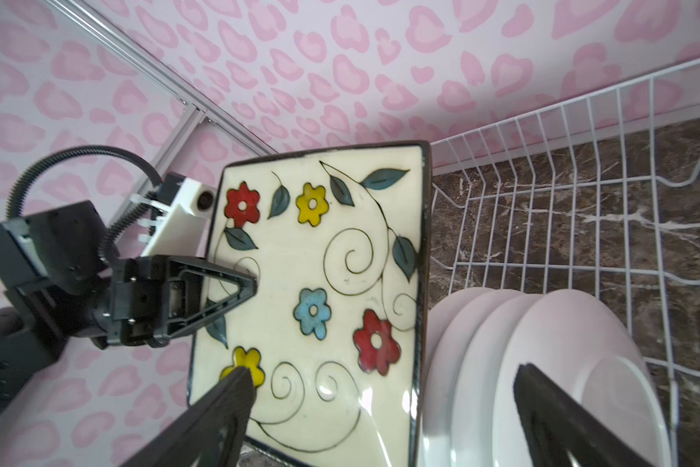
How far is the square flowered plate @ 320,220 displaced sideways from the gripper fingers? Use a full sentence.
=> Taken left-right from the claw, the square flowered plate is located 0.05 metres to the left.
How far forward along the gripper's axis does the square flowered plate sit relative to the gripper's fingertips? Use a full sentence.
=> The forward distance from the fingertips along the gripper's pointing direction to the square flowered plate is 0.14 metres.
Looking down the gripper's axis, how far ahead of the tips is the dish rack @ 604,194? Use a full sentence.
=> The fingertips would draw even with the dish rack after a forward move of 0.27 metres.
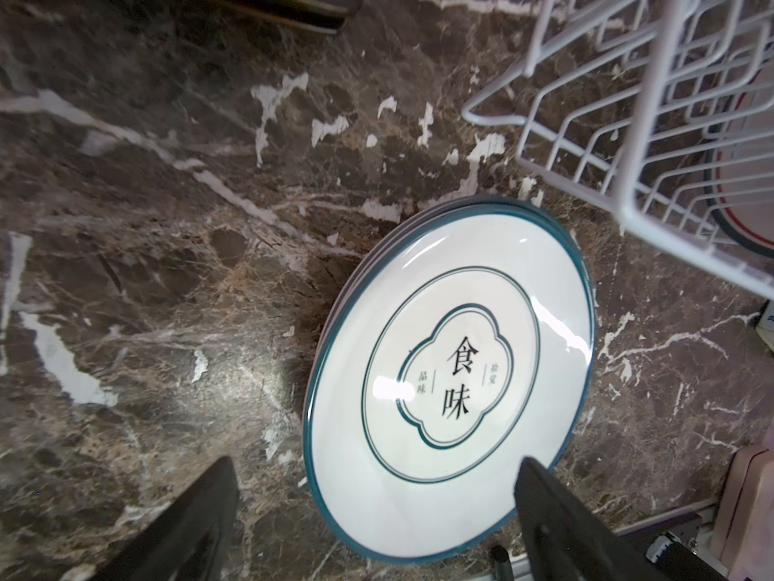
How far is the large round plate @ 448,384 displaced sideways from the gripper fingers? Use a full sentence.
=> Taken left-right from the claw, the large round plate @ 448,384 is located 0.05 metres to the right.
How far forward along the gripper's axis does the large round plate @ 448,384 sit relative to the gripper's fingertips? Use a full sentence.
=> The forward distance from the fingertips along the gripper's pointing direction to the large round plate @ 448,384 is 0.09 metres.
